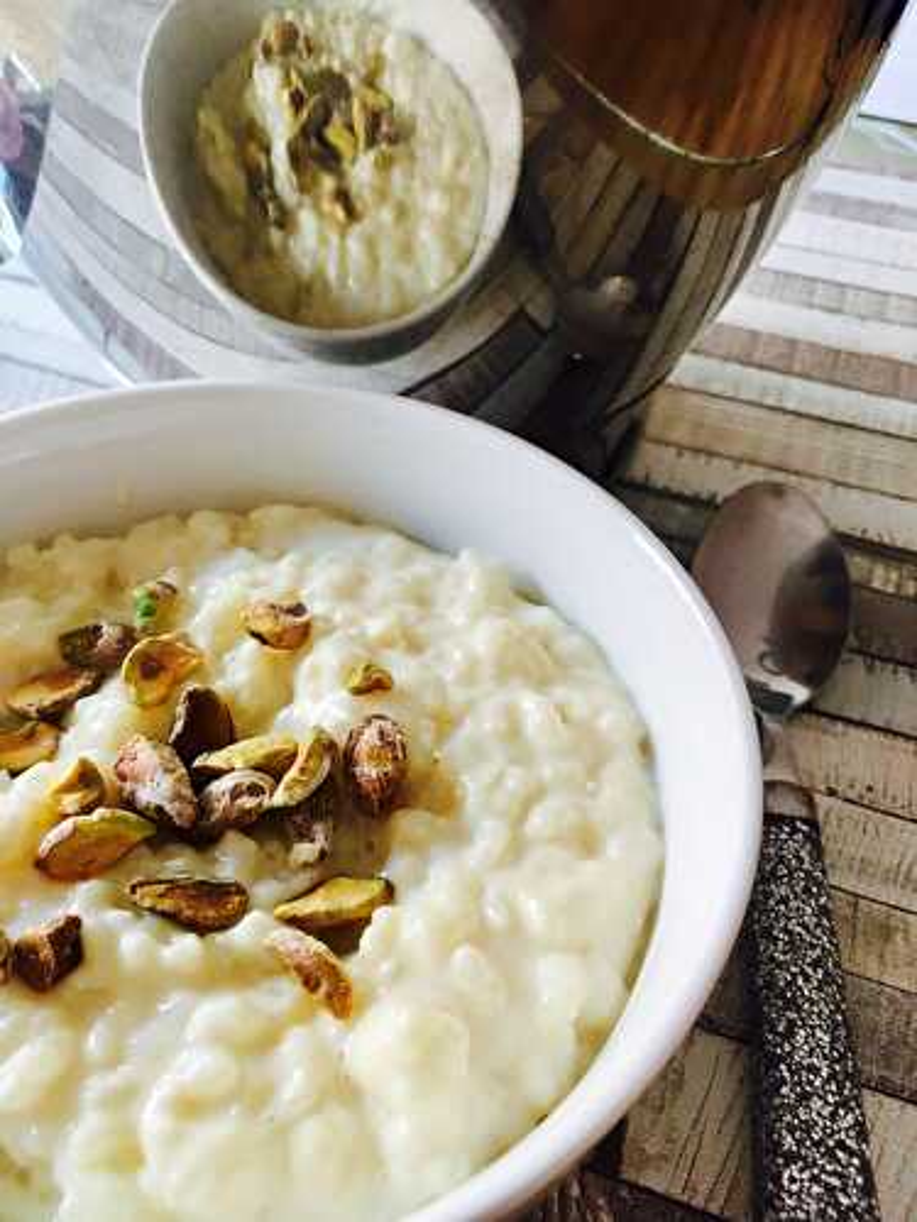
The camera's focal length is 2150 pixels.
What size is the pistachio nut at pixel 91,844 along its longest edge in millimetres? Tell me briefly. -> around 17 mm
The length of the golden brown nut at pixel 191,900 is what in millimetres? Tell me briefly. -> I make the golden brown nut at pixel 191,900 about 16 mm.
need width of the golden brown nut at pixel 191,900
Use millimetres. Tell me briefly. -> About 7 mm, judging by the image.
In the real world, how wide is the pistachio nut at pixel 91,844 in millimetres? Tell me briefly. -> About 9 mm.
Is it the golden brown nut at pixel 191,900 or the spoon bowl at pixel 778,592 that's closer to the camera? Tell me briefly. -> The golden brown nut, by the look of it.
